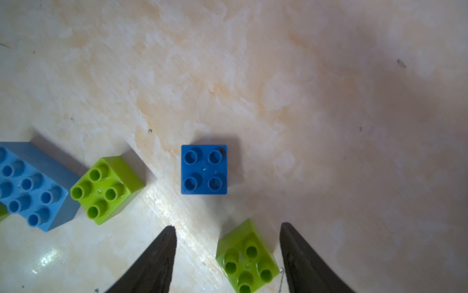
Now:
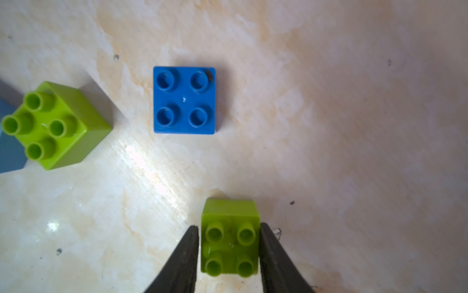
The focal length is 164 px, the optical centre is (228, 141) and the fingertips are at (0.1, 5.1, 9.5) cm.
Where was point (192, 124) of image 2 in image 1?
[211, 189]
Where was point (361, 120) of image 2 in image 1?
[343, 174]
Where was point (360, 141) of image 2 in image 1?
[343, 191]
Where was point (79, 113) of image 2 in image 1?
[125, 180]
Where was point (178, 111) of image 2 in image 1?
[200, 179]
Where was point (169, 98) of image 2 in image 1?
[193, 169]
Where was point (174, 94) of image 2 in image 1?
[197, 166]
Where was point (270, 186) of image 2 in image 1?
[272, 230]
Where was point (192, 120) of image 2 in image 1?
[211, 186]
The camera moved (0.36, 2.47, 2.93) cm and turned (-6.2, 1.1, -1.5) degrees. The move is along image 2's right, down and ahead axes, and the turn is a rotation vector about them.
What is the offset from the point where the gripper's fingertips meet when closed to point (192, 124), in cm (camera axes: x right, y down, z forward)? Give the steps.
Match in image 1: (211, 189)
Lens distortion: small, but non-square pixels can throw off triangulation
Estimated depth ≈ 8.1 cm
Right of the camera = (x − centre x) × depth ÷ focal length = (192 − 228) × 8.1 ÷ 164 = -1.8 cm
Down from the camera = (y − centre y) × depth ÷ focal length = (124 − 141) × 8.1 ÷ 164 = -0.8 cm
From the fingertips = (right, down, depth) − fingertips = (-1.8, -0.8, 8.1) − (0.1, 5.1, 9.5) = (-1.9, -5.9, -1.4) cm
Would the fingertips close on that exact spot? no
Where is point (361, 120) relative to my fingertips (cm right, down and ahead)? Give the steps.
Match in image 1: (343, 174)
Lens distortion: small, but non-square pixels can throw off triangulation
Estimated depth ≈ 10.2 cm
Right of the camera = (x − centre x) × depth ÷ focal length = (361 − 228) × 10.2 ÷ 164 = 8.3 cm
Down from the camera = (y − centre y) × depth ÷ focal length = (120 − 141) × 10.2 ÷ 164 = -1.3 cm
From the fingertips = (right, down, depth) − fingertips = (8.3, -1.3, 10.2) − (0.1, 5.1, 9.5) = (8.2, -6.4, 0.7) cm
Would the fingertips close on that exact spot? no
